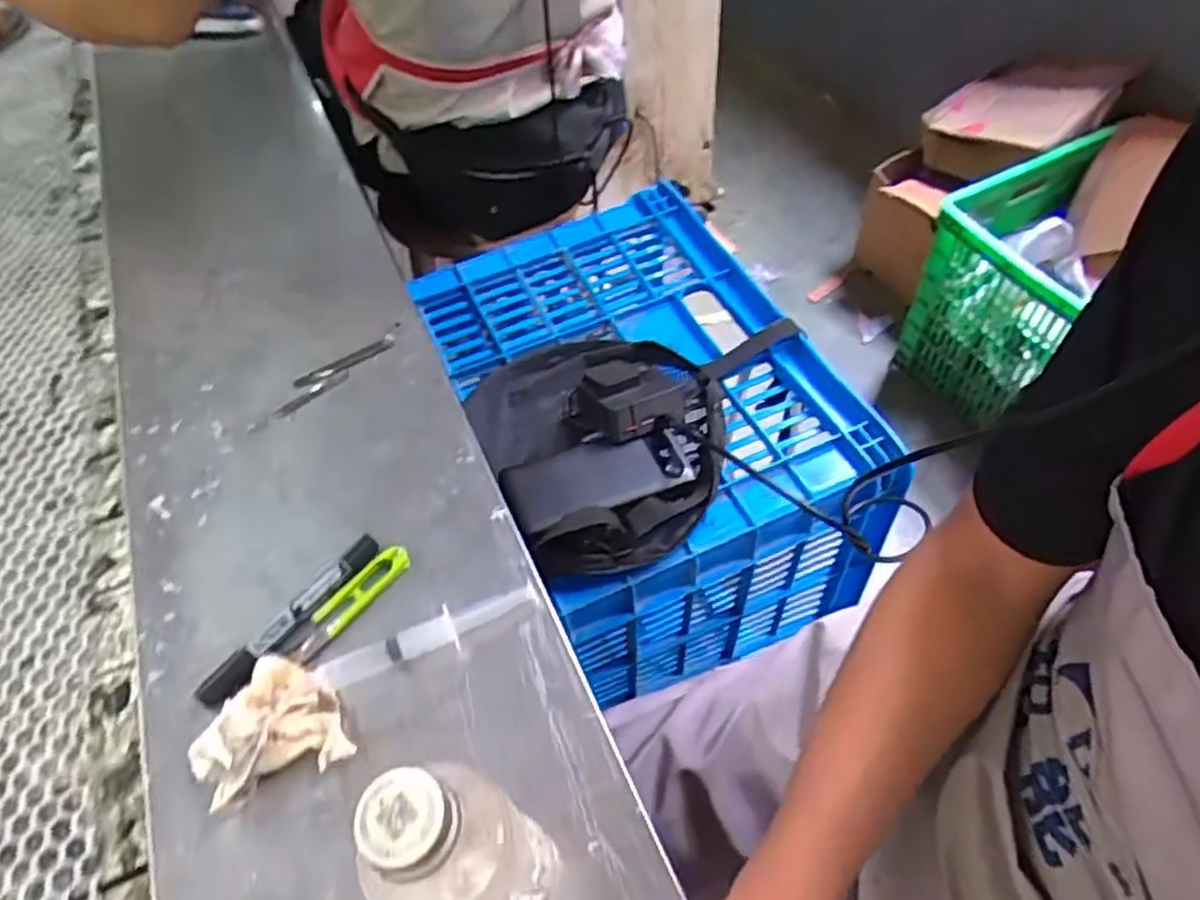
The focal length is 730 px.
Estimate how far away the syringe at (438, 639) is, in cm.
43.9
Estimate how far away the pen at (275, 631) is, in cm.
45.0
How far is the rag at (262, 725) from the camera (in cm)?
40.4
